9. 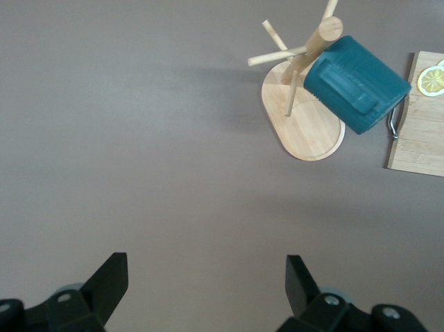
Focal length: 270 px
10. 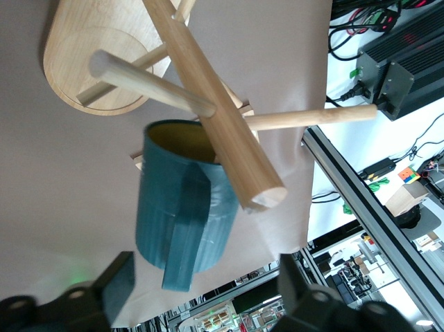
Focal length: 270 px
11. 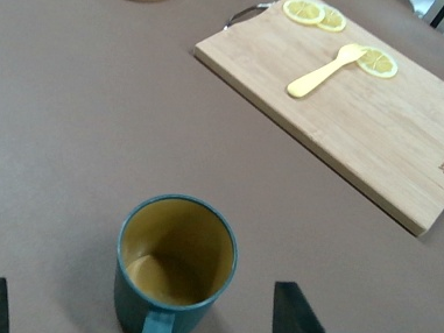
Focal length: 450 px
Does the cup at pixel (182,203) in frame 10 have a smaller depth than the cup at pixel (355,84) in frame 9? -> yes
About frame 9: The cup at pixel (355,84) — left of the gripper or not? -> no
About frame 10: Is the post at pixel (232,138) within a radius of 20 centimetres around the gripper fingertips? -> yes
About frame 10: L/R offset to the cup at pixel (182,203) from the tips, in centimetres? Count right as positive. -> -1.2
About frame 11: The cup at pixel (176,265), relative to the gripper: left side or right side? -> right
